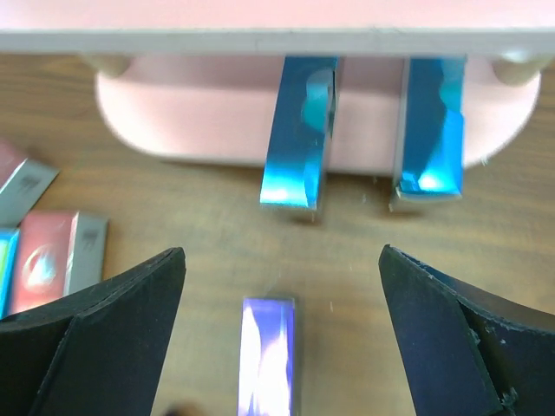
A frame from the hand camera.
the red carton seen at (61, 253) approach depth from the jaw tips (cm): 7.9
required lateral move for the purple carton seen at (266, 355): left
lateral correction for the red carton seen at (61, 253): left
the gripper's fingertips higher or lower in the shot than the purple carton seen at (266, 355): higher
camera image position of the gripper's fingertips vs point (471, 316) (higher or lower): higher
